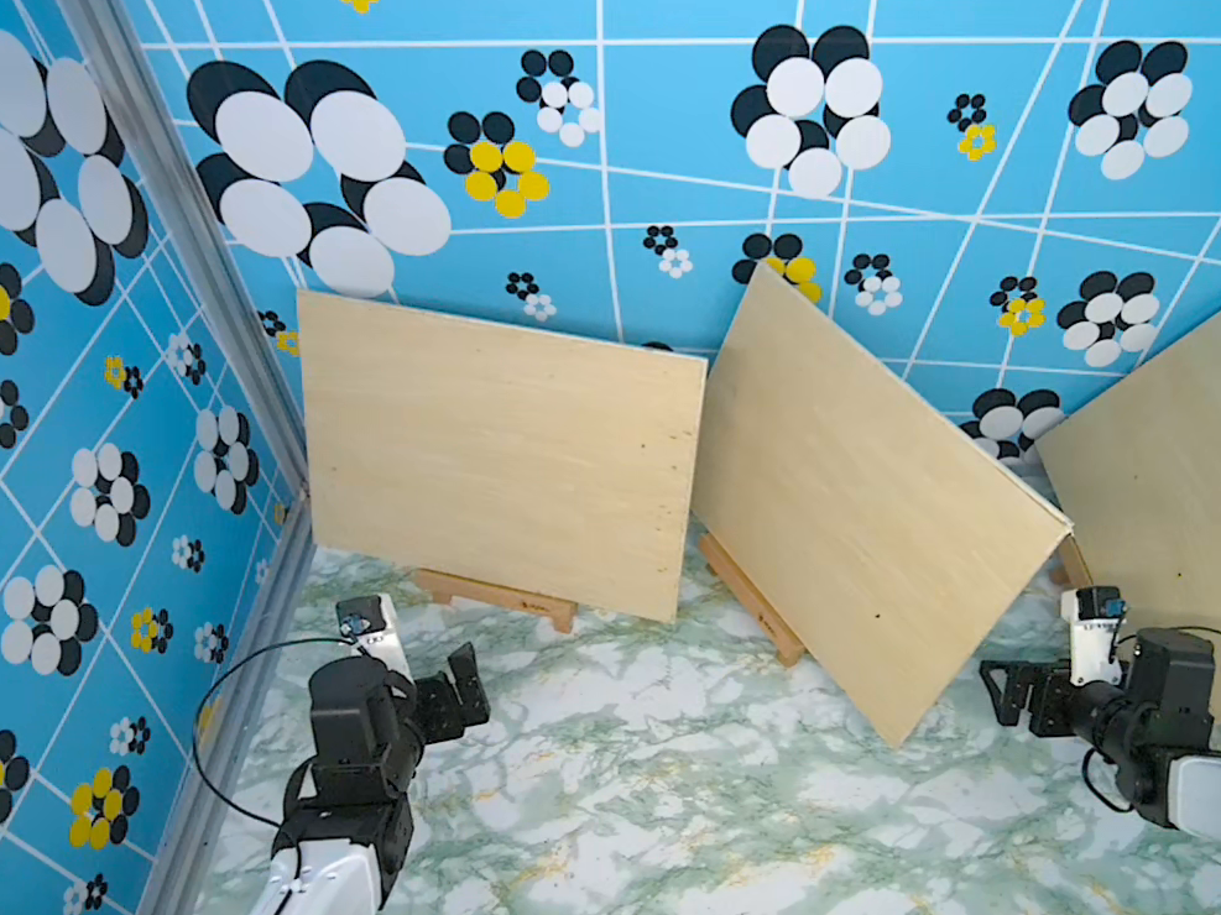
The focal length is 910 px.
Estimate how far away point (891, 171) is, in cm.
95.5
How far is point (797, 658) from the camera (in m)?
1.025
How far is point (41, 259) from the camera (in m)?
0.770
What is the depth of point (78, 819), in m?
0.827
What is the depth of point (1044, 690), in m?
0.848
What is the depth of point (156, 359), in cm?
94.4
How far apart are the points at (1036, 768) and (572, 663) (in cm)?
51.6
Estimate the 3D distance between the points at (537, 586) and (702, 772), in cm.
28.1
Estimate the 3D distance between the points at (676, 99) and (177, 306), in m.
0.568
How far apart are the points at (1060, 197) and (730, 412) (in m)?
0.419
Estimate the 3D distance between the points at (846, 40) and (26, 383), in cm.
78.3
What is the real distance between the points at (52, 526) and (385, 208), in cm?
45.8
